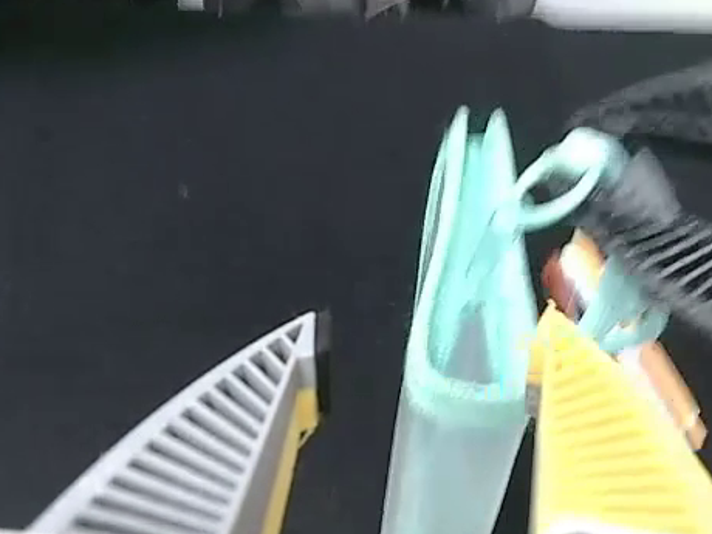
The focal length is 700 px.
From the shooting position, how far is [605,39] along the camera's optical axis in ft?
1.972

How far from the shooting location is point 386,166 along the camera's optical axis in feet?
1.577

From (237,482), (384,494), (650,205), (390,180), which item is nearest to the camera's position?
(237,482)

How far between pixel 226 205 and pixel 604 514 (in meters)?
0.377

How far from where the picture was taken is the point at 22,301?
1.257 ft

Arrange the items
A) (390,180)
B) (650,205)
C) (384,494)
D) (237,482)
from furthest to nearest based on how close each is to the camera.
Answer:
(390,180) > (384,494) > (650,205) > (237,482)

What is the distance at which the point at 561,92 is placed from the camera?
554mm

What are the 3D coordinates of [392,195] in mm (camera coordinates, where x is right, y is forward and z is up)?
(24, 468, 48)

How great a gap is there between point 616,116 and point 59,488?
299 millimetres

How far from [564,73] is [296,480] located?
39.1 cm

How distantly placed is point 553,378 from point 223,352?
295mm

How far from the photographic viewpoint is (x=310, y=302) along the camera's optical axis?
0.414m

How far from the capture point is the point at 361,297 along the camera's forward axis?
0.423 meters

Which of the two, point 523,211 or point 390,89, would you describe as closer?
point 523,211

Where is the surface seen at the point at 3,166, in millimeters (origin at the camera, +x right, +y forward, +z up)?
(-213, 426, 61)

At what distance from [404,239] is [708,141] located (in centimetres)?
30.2

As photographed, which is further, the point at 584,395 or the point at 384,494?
the point at 384,494

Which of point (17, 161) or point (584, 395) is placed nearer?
point (584, 395)

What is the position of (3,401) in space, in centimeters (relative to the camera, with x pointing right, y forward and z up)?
(-17.3, 35.4, -6.6)

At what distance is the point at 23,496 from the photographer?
1.097 feet

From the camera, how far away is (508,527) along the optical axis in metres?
0.365

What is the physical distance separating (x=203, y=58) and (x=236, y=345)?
0.229m

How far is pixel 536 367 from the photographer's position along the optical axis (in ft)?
0.386
